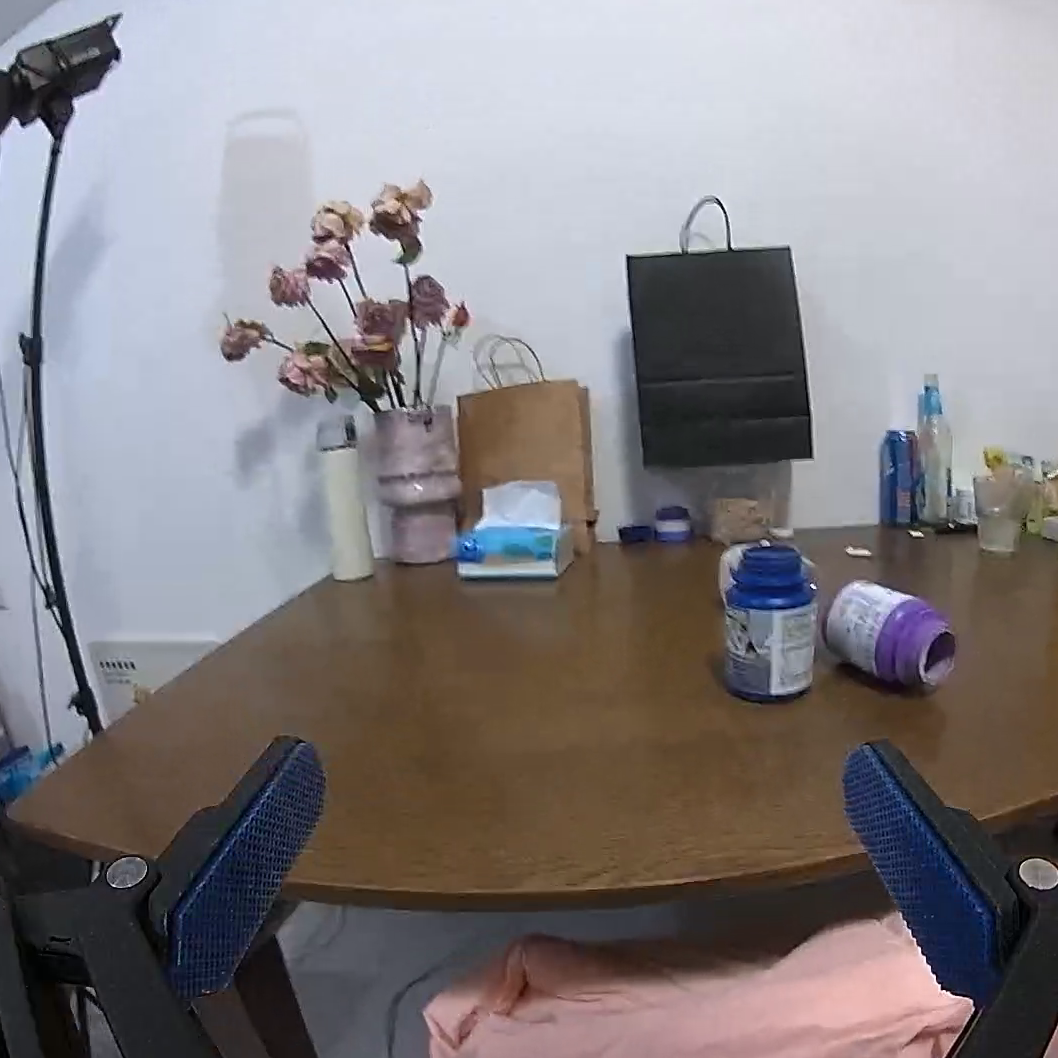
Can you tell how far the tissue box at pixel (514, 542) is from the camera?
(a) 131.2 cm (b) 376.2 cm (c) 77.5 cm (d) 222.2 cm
(c) 77.5 cm
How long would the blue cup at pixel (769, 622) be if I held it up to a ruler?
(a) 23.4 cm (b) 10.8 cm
(b) 10.8 cm
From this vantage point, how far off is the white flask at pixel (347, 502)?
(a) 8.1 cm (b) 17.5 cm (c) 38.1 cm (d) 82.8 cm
(d) 82.8 cm
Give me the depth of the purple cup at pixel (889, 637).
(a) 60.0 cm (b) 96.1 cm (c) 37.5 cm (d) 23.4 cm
(c) 37.5 cm
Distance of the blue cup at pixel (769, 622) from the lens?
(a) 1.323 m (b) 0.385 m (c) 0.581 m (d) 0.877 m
(b) 0.385 m
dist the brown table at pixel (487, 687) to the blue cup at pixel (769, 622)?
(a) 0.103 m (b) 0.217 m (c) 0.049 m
(b) 0.217 m
